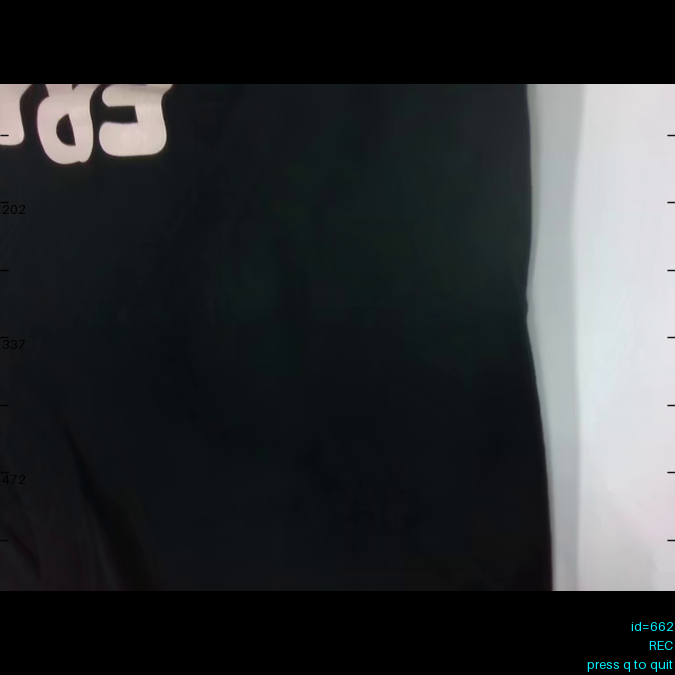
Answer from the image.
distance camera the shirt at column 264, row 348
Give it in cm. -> 24.8 cm
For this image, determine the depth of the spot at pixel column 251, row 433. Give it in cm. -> 24.6 cm
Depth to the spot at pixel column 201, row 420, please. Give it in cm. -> 25.5 cm
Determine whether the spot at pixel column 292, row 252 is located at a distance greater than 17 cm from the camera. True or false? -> true
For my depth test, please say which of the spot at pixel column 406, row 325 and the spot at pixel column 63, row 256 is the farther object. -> the spot at pixel column 63, row 256
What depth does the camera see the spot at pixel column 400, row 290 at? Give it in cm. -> 23.0 cm
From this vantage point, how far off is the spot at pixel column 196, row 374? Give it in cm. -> 25.7 cm
